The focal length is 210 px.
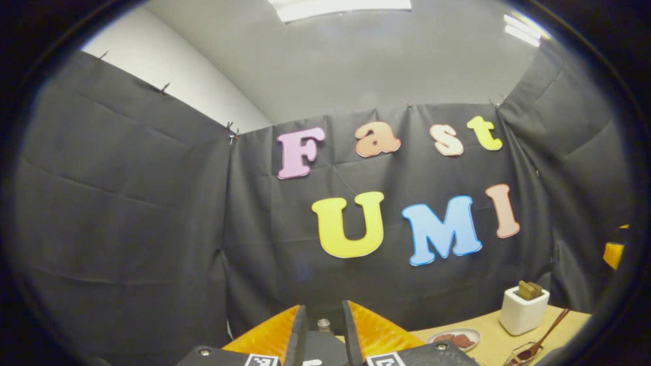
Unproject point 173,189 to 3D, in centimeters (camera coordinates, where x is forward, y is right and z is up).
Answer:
(82.8, -75.3, -1.4)

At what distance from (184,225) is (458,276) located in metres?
1.36

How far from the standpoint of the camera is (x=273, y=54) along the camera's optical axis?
2.05 m

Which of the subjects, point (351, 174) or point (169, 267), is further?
point (351, 174)

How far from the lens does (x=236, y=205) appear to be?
1.12 m

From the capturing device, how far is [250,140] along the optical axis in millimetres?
1347

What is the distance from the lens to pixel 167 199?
774 mm

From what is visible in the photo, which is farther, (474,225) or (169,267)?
(474,225)

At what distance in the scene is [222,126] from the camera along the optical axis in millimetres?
1349

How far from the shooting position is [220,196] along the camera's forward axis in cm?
113.1

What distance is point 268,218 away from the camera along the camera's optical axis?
105.0cm

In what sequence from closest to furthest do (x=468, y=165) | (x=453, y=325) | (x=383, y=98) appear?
1. (x=453, y=325)
2. (x=468, y=165)
3. (x=383, y=98)

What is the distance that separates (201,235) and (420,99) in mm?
3020

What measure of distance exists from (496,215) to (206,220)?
155.0 cm

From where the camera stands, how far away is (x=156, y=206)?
0.70 meters

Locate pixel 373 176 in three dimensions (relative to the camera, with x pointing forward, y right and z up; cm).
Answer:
(103.4, 24.5, 4.2)

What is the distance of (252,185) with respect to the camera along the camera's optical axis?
1.18 metres

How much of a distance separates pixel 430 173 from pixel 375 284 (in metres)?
0.68

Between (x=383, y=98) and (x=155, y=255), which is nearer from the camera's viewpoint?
(x=155, y=255)

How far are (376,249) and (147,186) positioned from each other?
1116 millimetres

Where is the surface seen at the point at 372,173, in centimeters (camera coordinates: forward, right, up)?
(104.4, 24.1, 5.7)

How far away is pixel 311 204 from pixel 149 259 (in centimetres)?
84.6

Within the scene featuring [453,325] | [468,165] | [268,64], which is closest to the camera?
[453,325]
